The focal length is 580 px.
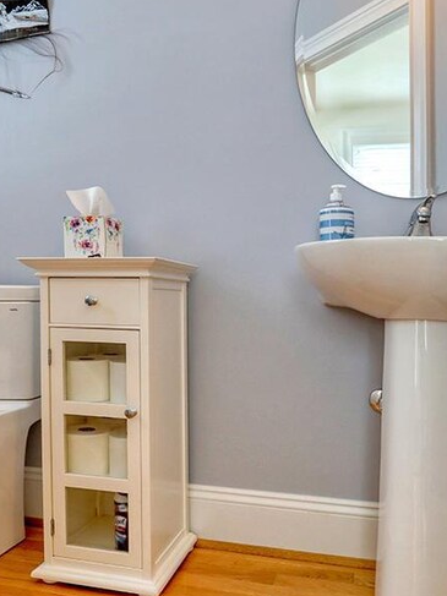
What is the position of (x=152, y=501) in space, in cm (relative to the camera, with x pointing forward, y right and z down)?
(133, -17, 49)

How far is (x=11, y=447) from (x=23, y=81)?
112cm

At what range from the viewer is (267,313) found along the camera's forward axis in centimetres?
160

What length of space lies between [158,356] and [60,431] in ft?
1.00

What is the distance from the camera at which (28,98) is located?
1.82 metres

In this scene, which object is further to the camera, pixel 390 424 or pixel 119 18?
pixel 119 18

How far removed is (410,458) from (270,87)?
1019mm

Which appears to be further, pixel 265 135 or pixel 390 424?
pixel 265 135

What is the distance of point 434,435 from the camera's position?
1.21 m

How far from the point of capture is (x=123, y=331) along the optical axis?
134 centimetres

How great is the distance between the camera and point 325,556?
151cm

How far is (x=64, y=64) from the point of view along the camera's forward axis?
70.6 inches

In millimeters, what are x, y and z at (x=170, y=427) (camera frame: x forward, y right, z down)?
(1474, -138, 341)

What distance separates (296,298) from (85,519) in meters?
0.81

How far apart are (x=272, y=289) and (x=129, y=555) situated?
2.56 feet

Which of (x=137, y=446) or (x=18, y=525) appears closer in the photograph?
(x=137, y=446)

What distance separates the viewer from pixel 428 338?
4.07 ft

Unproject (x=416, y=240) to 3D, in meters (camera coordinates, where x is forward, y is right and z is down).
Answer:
(1.13, 0.36, -0.10)

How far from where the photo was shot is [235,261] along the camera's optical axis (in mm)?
1622

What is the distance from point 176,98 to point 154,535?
3.88 ft

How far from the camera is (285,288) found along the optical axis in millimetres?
1584
